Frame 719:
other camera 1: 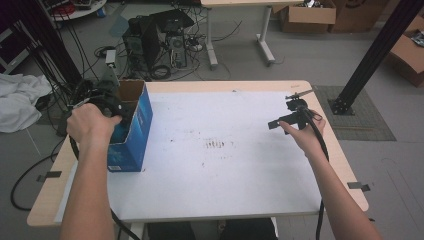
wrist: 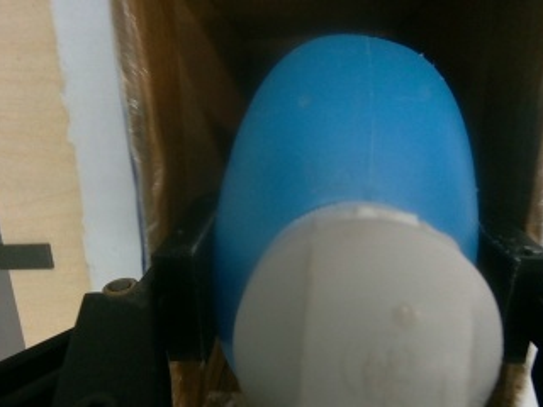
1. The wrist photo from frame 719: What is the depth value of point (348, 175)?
From where the picture was taken, point (348, 175) is about 0.067 meters away.
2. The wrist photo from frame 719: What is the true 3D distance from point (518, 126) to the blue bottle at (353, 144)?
Measured in 3D, the distance from point (518, 126) to the blue bottle at (353, 144) is 0.051 meters.
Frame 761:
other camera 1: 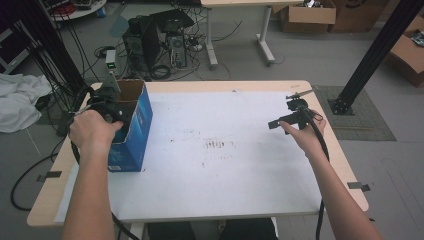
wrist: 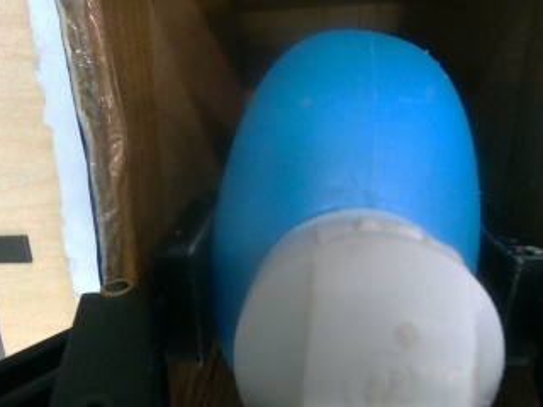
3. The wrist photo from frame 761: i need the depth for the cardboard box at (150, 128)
The cardboard box at (150, 128) is at a depth of 0.090 meters.
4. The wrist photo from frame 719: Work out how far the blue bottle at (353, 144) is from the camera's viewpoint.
The blue bottle at (353, 144) has a depth from the camera of 0.070 meters.
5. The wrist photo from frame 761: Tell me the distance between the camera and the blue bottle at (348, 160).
Judging by eye, the blue bottle at (348, 160) is 0.071 meters from the camera.
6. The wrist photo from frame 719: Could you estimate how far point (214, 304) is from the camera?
Judging by eye, point (214, 304) is 0.081 meters from the camera.
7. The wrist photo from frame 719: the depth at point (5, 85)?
Point (5, 85) appears at a camera distance of 0.275 meters.
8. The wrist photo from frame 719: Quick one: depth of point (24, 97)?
The range from the camera to point (24, 97) is 0.275 meters.
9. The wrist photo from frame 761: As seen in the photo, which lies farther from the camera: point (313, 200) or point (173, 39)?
Looking at point (313, 200) and point (173, 39), the one further back is point (173, 39).
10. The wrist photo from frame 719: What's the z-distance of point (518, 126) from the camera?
Looking through the camera, point (518, 126) is about 0.089 meters away.
